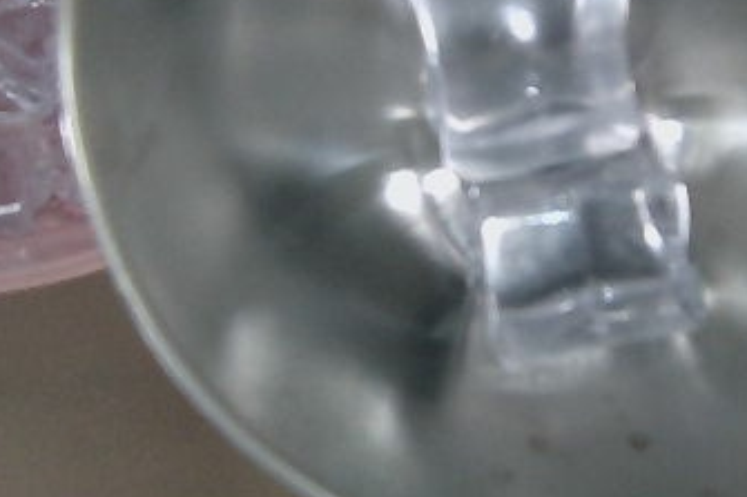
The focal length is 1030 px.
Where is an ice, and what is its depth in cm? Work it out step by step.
Pixel: (520, 14)
Edge pixels: (429, 68), (624, 32)
Size in the image = sqrt((624 - 429)^2 + (68 - 32)^2) = 198 px
True size ≈ 2.4 cm
Distance = focal length * true size / size in the image = 1030 * 2.4 / 198 = 12.5 cm
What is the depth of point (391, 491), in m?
0.109
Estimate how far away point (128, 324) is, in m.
0.275
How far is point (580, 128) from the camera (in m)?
0.121
